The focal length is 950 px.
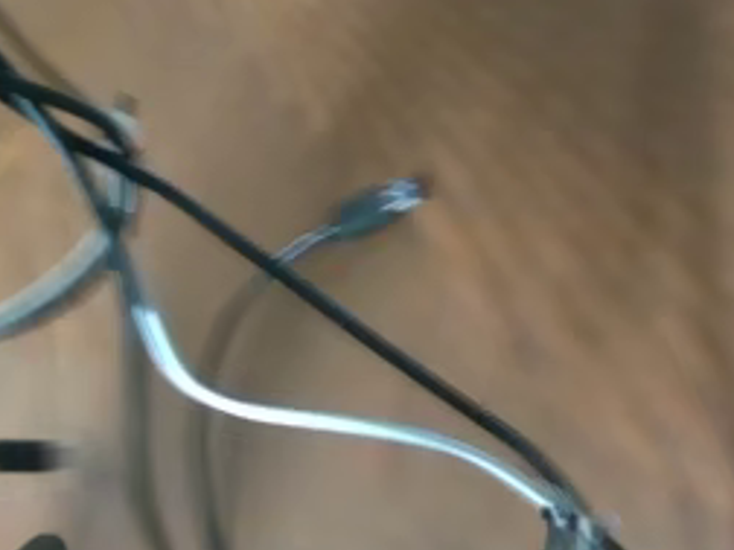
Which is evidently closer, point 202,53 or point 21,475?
point 21,475

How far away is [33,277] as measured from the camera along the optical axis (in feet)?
2.31

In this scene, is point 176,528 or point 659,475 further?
point 176,528

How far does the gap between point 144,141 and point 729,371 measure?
47.8 centimetres

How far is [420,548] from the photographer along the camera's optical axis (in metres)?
0.30

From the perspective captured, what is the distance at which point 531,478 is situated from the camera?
11.03 inches

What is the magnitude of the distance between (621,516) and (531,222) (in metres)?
0.11

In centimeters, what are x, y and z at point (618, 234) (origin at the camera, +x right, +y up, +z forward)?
(7.5, 1.2, 29.4)

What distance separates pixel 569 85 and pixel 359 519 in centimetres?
16.8

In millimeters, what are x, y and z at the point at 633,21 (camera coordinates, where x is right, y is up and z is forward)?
(89, 85, 326)

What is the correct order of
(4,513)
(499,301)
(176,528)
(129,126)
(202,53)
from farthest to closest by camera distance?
(129,126), (202,53), (4,513), (176,528), (499,301)

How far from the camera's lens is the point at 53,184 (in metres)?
0.76

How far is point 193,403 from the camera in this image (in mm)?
447

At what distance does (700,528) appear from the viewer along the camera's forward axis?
0.24 m

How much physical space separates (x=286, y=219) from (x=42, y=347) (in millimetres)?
271

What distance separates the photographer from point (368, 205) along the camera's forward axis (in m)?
0.40

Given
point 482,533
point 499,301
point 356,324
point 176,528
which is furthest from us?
point 176,528

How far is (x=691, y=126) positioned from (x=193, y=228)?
1.007 feet

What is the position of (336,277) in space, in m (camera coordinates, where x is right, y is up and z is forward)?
(-0.014, -0.001, 0.399)

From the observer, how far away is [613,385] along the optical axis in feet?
0.90

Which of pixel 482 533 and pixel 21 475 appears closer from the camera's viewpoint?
pixel 482 533

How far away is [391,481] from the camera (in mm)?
323

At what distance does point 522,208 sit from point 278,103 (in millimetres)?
217
